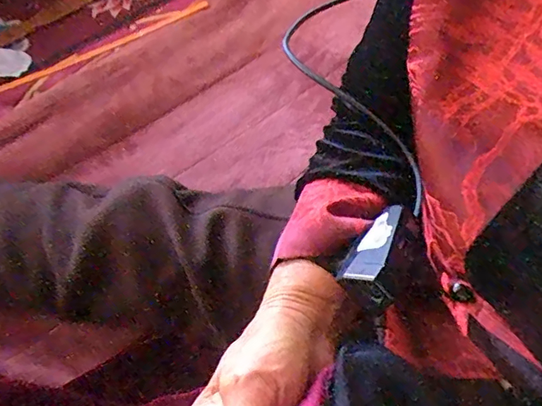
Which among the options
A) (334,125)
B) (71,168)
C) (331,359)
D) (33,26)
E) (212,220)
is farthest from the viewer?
(33,26)

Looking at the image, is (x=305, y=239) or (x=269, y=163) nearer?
(x=305, y=239)

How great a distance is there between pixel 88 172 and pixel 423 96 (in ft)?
1.623

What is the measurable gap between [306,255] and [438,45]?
14.5cm

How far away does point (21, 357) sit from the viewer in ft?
1.651

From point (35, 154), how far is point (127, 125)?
4.85 inches

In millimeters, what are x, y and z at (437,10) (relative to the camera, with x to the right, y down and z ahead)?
(72, -84, 217)

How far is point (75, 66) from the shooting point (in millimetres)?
711

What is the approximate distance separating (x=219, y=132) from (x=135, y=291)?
0.266m

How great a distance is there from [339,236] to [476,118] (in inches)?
4.55

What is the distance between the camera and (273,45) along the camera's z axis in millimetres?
729

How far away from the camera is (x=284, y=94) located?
688 millimetres

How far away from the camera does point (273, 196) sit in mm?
471

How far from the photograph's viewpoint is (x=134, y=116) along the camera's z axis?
2.155 feet

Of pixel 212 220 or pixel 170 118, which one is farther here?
pixel 170 118

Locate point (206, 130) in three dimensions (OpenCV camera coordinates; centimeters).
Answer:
(-8.8, -9.9, 65.9)

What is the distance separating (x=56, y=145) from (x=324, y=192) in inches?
17.15

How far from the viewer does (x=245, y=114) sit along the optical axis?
2.201 ft

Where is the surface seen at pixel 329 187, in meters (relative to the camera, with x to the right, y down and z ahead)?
(0.041, -0.011, 0.343)

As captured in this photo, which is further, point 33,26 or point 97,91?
point 33,26

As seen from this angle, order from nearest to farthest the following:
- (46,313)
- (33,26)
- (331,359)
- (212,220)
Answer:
(331,359)
(212,220)
(46,313)
(33,26)

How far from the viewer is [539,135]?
0.215 meters

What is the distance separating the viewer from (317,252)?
0.310 metres
